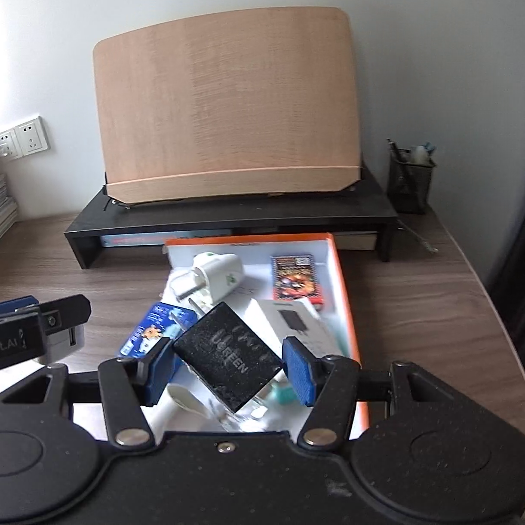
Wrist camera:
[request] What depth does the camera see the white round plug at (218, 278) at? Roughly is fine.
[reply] 15 inches
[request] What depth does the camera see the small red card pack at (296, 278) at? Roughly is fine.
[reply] 15 inches
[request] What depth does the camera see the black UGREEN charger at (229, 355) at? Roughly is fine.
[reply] 5 inches
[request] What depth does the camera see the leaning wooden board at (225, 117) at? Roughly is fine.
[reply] 16 inches
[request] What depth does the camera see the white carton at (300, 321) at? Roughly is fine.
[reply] 11 inches
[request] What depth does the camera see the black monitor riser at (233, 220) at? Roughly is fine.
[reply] 16 inches
